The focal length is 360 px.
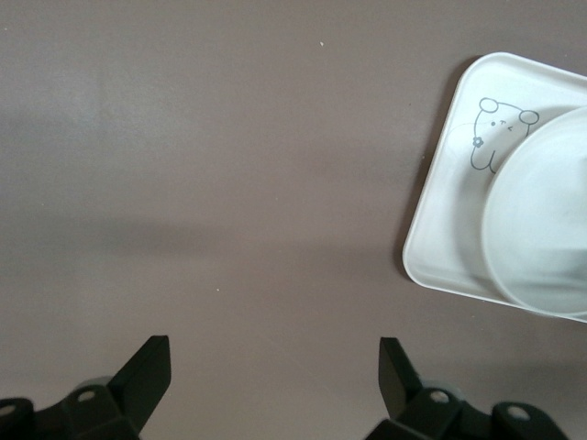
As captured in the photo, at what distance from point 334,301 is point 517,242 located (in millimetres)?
193

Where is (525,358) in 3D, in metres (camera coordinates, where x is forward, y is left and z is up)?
(0.389, -0.252, -0.149)

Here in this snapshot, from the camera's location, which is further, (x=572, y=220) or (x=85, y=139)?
(x=572, y=220)

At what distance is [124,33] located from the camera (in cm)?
29.4

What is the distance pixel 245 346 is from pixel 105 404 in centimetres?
27.3

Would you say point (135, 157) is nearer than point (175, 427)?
Yes

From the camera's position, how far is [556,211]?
347 millimetres

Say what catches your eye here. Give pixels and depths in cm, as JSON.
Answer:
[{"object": "rabbit drawing", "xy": [491, 133], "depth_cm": 32.9}]

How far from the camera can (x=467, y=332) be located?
377 mm

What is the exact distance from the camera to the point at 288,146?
32.3 cm

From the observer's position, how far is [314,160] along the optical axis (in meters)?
0.327

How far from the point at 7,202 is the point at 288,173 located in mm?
255

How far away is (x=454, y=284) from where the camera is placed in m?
0.361

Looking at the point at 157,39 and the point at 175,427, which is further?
the point at 175,427

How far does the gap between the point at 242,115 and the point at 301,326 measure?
0.214 meters

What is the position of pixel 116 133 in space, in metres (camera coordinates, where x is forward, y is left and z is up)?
(0.311, 0.158, 0.080)

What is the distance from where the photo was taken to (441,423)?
93mm

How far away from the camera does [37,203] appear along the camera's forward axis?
321 mm
